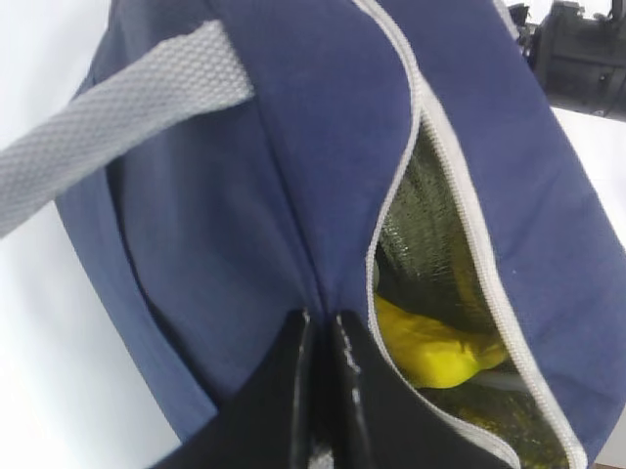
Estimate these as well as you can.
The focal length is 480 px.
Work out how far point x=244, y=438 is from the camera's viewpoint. about 6.7 centimetres
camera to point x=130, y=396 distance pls about 25.6 centimetres
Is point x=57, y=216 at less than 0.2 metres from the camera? no
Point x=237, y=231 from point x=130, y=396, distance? about 18.3 centimetres
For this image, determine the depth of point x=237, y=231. about 11.7 centimetres
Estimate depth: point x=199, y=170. about 12.0 centimetres
